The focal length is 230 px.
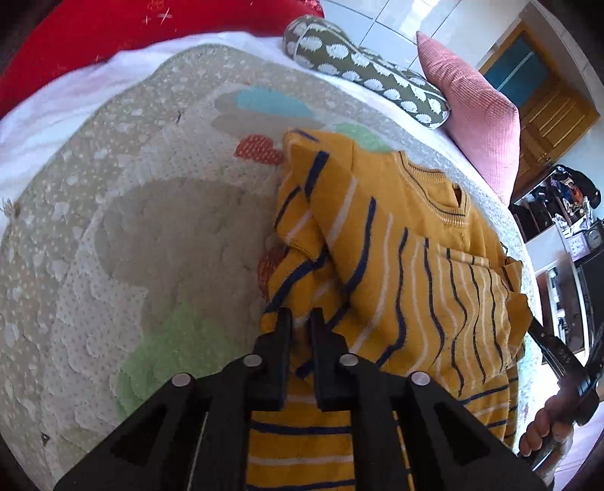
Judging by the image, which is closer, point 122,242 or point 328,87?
point 122,242

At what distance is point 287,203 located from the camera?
0.453 feet

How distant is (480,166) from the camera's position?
44.3 centimetres

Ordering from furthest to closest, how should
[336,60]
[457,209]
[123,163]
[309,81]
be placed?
[336,60] > [309,81] > [457,209] > [123,163]

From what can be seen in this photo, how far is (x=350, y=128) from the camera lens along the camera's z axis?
0.848 feet

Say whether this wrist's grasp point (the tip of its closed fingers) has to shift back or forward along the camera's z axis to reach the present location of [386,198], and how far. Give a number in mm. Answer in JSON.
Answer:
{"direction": "forward", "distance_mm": 73}

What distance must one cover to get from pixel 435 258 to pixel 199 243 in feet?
0.626

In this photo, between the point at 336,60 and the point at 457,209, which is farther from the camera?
the point at 336,60

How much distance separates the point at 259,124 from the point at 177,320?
19.1 centimetres

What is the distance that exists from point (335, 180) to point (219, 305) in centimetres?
9.8

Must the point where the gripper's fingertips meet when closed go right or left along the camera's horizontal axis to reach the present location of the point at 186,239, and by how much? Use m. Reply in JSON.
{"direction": "left", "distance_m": 0.070}

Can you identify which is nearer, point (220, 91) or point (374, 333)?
point (374, 333)

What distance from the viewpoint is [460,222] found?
236 mm

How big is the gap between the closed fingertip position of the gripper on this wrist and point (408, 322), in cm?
7.2

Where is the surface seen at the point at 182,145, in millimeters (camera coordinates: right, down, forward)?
(-97, -89, 159)

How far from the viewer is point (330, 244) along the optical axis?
0.408ft

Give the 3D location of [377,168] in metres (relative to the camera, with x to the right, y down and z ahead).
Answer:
(0.079, -0.087, 0.216)

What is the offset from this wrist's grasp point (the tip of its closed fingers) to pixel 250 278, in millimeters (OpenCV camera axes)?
(-30, -20, 10)

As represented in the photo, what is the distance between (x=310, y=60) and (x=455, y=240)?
0.384 m

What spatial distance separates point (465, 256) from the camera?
0.672 feet

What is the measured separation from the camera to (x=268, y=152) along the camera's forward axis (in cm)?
19.1

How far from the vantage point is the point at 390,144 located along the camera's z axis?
0.278 m

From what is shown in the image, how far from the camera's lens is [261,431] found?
0.312 feet

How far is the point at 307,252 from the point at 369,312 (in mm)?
48

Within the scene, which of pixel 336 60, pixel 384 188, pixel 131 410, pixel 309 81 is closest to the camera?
pixel 131 410

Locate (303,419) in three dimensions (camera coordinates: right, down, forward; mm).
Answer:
(2, 91, 104)

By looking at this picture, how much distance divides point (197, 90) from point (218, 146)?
0.113 metres
